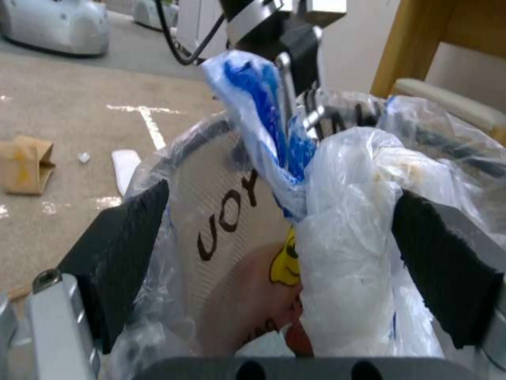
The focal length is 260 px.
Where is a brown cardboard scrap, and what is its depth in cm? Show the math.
Position in the image: (23, 163)
Opposite edges: (27, 136), (27, 195)
Size in the image = 195 - 136 = 59 px
Physical size ≈ 14.9 cm
Depth = focal length × physical size / size in the image = 260 × 14.9 / 59 = 65.7 cm
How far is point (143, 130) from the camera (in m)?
1.075
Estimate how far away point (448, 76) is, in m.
1.260
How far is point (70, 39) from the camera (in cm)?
145.9
